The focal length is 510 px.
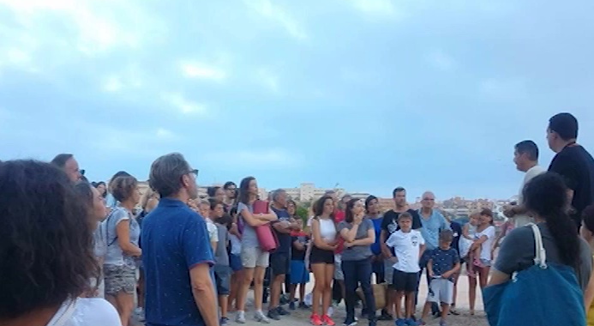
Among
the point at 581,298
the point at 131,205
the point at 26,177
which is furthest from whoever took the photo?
the point at 131,205

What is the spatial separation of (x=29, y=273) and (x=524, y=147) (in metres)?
3.48

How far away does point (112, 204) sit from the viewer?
6.06 meters

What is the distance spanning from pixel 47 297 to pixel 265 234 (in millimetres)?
6015

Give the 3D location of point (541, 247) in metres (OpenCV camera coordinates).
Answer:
(1.24, 0.43, 2.63)

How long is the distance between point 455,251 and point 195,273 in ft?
19.3

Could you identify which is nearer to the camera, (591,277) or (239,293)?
(591,277)

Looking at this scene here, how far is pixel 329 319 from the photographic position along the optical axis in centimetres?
732

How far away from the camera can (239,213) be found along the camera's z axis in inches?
287

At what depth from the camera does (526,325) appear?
2510 mm

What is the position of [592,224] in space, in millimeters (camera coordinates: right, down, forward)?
(1672, 349, 2937)

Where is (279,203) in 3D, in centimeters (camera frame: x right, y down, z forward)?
(-28, 63, 789)

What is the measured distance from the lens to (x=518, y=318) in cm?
254

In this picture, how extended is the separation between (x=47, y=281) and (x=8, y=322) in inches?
5.2

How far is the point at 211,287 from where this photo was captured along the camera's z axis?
267cm

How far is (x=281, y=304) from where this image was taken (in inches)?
325

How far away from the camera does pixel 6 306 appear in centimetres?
120

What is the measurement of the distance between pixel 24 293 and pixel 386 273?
6853 millimetres

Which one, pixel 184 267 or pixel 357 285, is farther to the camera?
pixel 357 285

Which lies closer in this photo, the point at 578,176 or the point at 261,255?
the point at 578,176

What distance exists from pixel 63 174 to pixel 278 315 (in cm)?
660

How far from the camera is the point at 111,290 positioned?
4.97 m

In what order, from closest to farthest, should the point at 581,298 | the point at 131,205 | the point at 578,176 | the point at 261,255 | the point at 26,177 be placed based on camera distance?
the point at 26,177
the point at 581,298
the point at 578,176
the point at 131,205
the point at 261,255
